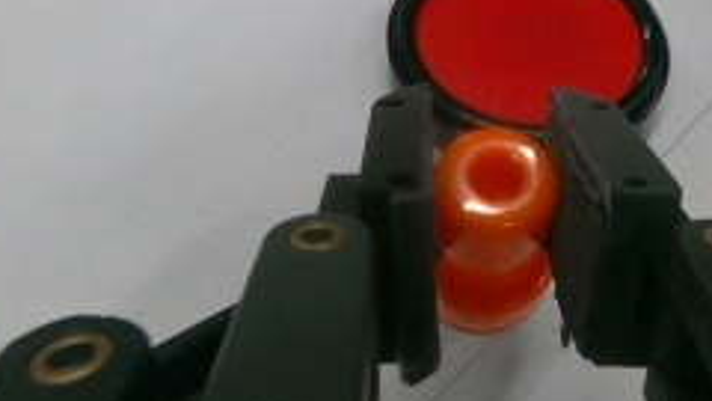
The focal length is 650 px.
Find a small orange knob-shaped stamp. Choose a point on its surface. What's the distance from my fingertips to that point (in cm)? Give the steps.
Where the fingertips would meet: at (473, 177), depth ≈ 10.8 cm
Small orange knob-shaped stamp: at (493, 167), depth ≈ 10.1 cm
Ahead = object depth - fingertip depth = 10.1 - 10.8 = -0.7 cm
Right of the fingertips ≈ 0.3 cm
Down from the fingertips ≈ -0.1 cm
Distance = √(ahead² + right² + down²) = √((-0.7)² + 0.3² + (-0.1)²) = 0.8 cm
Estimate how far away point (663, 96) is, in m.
0.164
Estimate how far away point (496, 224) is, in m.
0.097
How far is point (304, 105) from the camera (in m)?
0.158
